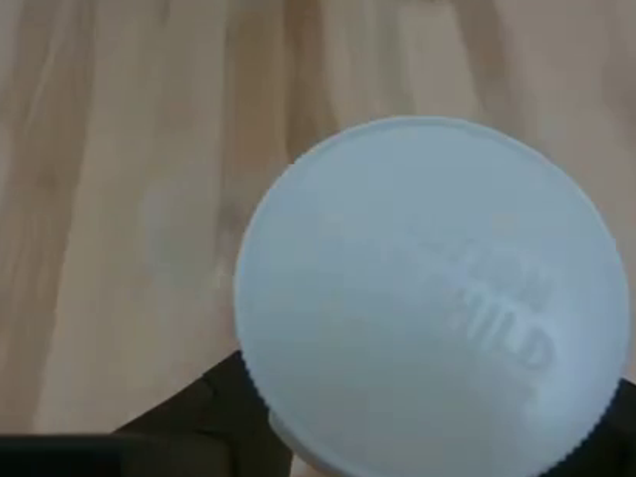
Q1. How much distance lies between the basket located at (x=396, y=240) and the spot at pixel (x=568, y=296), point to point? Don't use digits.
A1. not in the image

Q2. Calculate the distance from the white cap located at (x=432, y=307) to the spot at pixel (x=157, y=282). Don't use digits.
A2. twenty-five centimetres

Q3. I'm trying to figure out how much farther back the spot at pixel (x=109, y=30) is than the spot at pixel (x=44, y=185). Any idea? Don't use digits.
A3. six centimetres

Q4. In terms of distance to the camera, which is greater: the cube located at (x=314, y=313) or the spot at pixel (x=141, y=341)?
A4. no cube visible

